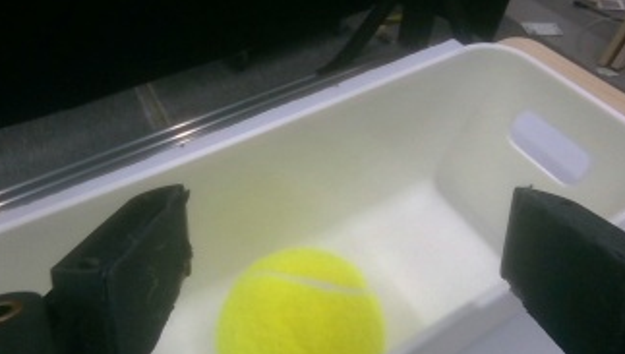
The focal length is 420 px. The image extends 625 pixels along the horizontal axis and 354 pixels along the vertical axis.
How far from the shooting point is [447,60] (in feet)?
0.625

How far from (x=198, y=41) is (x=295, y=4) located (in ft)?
1.017

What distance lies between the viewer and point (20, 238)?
135 mm

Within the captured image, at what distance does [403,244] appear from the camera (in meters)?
0.236

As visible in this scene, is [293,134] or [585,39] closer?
[293,134]

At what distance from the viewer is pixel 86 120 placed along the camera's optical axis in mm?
1229

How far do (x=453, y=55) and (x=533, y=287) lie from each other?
0.130 metres

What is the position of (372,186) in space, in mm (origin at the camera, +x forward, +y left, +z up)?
(224, -32, -5)

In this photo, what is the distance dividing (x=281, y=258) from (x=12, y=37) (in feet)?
3.458

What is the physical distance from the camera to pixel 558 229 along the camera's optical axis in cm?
8.1

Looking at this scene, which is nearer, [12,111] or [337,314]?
[337,314]

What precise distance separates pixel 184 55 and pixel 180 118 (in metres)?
0.184

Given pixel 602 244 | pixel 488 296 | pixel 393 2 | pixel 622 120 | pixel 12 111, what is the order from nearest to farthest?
pixel 602 244
pixel 488 296
pixel 622 120
pixel 12 111
pixel 393 2

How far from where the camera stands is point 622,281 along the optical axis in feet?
0.221

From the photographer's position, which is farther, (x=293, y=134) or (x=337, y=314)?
(x=337, y=314)

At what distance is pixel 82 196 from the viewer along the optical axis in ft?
0.458

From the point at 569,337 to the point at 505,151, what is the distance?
15.4 centimetres

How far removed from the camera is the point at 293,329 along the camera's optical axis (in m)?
0.186

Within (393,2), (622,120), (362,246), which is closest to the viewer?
(622,120)

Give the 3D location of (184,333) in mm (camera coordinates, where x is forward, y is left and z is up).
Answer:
(203, 62, -76)

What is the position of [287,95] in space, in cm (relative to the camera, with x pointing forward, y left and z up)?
(131.3, 7.8, 25.3)

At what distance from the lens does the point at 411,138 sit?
0.215 metres

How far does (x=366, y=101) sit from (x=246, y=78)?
124.6cm
